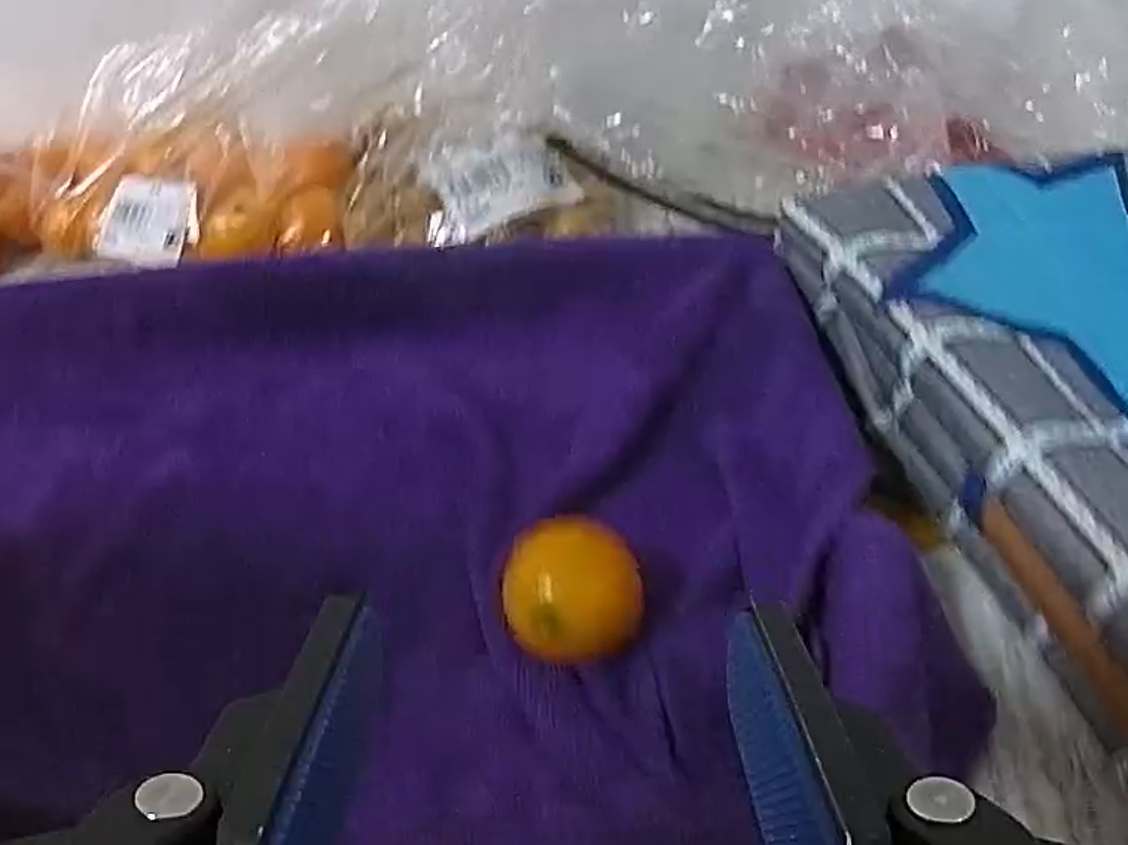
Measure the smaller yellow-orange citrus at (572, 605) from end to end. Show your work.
Actual span ≈ 3.4 cm
Endpoints: (572, 518), (572, 665)
Apparent span = 665 - 518 = 147 px
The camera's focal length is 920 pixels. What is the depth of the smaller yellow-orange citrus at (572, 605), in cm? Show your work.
Distance from the camera = focal length · actual span / apparent span = 920 · 3.4 / 147 = 21.3 cm
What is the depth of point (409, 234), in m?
0.351
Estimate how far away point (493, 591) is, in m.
0.233
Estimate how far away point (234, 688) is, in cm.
21.6
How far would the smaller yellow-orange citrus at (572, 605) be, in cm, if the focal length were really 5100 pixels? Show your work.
Distance from the camera = focal length · actual span / apparent span = 5100 · 3.4 / 147 = 118.0 cm
